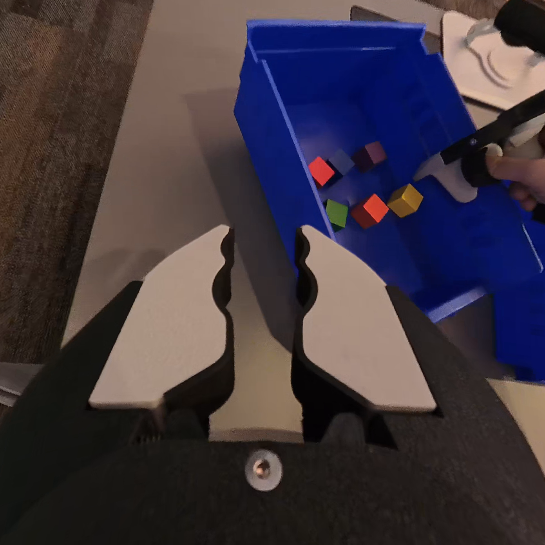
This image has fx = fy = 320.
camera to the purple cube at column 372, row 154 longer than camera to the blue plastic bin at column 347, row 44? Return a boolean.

True

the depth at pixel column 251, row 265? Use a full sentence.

The distance between the lens and pixel column 251, row 265 is 34.7 centimetres.

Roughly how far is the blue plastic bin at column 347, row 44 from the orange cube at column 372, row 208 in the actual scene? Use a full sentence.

Between the blue plastic bin at column 347, row 44 and the orange cube at column 372, row 208, the distance is 16.6 centimetres.

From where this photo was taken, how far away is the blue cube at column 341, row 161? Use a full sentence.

Measured from the camera, the blue cube at column 341, row 161 is 33.9 centimetres away.

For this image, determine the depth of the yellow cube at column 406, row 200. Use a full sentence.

The distance between the lens and the yellow cube at column 406, row 200 is 35.8 centimetres.

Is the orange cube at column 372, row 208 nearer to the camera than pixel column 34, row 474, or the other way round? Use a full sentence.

Measured from the camera, the closer of pixel column 34, row 474 and the orange cube at column 372, row 208 is pixel column 34, row 474.

